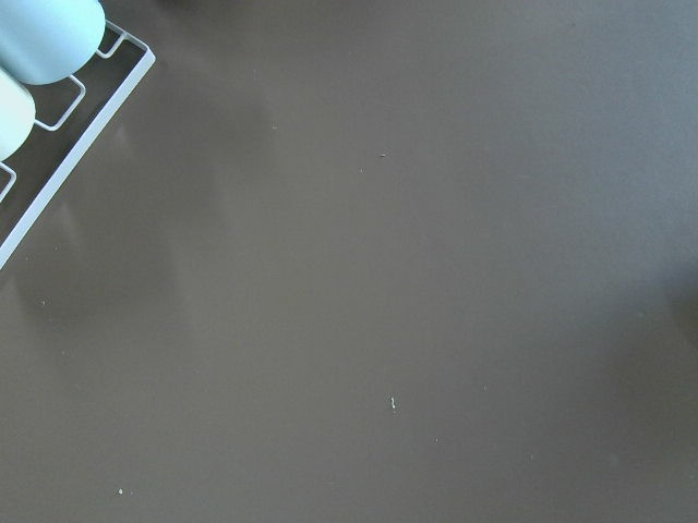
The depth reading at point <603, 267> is 39.2 centimetres.
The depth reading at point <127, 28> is 42.2 centimetres.
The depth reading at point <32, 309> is 38.9 centimetres.
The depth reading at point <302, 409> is 37.8 centimetres.
